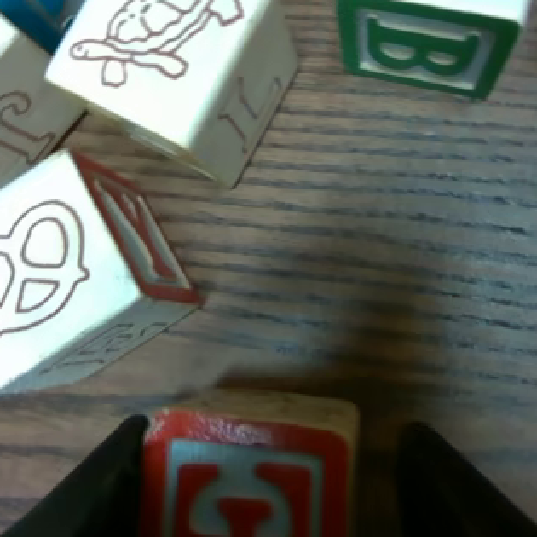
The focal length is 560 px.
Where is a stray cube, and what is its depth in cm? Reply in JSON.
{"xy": [174, 58], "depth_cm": 8.9}
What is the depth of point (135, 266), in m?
0.088
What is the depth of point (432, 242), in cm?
10.7
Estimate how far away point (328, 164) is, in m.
0.113
